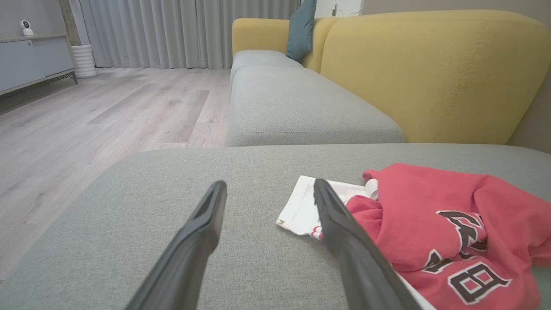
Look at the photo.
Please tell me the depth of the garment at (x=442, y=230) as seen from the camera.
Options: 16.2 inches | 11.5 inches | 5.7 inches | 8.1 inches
8.1 inches
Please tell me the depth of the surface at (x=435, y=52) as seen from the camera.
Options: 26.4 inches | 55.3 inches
26.4 inches
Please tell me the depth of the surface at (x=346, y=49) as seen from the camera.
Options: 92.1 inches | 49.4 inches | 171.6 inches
49.4 inches
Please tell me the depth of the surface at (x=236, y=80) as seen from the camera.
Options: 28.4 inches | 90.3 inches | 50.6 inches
50.6 inches
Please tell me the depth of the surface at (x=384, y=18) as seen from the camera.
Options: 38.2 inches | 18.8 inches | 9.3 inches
38.2 inches
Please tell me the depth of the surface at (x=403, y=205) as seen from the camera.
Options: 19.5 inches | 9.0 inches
9.0 inches
